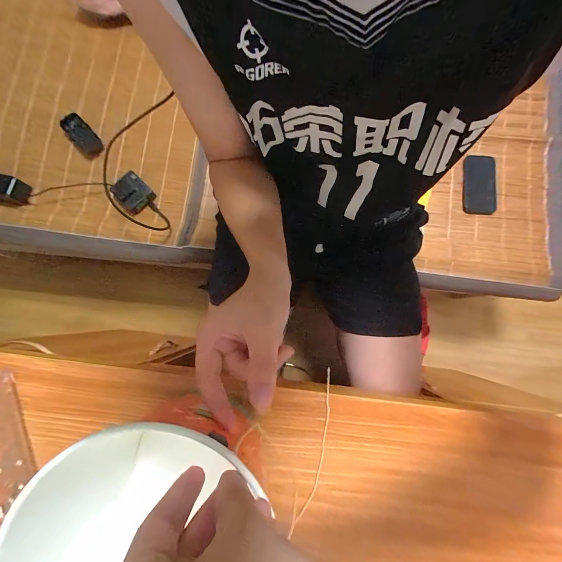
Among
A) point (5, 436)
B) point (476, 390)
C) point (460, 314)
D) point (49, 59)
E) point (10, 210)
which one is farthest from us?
point (460, 314)

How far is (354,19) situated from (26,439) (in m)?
0.475

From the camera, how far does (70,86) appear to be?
0.695 metres

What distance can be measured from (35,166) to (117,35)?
39.3cm

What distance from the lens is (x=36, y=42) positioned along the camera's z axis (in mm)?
761

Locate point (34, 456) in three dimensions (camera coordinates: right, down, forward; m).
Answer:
(-0.257, 0.183, 0.286)

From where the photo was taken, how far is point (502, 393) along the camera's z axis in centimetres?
106.2

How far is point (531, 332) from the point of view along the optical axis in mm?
1076

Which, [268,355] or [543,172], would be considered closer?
[268,355]

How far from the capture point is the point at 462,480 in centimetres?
32.5

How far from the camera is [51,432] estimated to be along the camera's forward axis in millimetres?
284

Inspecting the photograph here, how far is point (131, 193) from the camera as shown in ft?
2.157

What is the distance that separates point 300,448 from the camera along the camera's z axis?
0.296 meters

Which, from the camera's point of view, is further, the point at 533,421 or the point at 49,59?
the point at 49,59

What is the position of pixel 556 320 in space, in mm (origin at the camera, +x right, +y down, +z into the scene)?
(1040, 148, 1036)

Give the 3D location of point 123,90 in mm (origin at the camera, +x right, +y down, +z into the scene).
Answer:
(-401, -487, 699)

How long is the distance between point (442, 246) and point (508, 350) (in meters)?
0.774

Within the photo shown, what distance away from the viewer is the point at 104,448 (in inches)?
6.63

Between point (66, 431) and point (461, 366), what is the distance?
1.372m

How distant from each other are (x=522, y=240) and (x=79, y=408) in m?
0.904

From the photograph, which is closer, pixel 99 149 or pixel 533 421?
pixel 533 421

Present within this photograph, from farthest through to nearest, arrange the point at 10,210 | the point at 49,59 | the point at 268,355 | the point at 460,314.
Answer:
the point at 460,314
the point at 49,59
the point at 10,210
the point at 268,355

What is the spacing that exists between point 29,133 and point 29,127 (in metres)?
0.016
